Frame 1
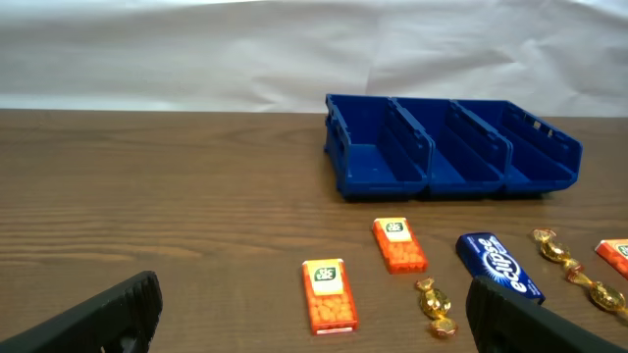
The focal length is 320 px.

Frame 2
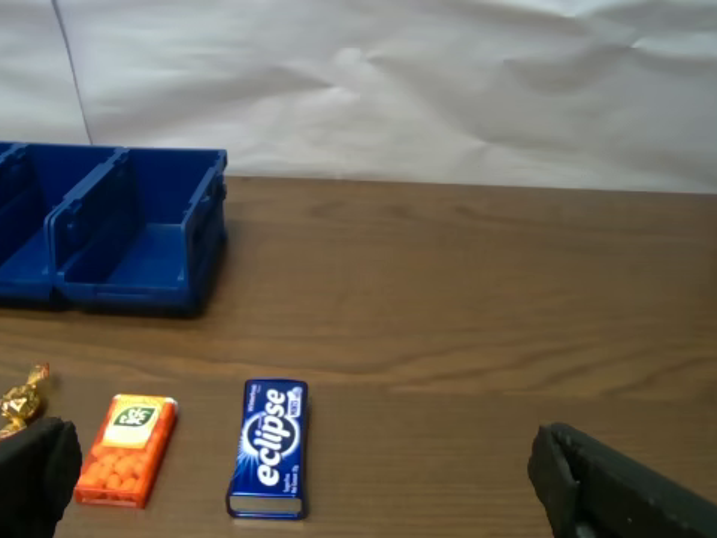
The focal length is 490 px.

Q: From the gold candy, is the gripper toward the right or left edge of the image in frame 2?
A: right
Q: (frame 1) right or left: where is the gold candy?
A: right
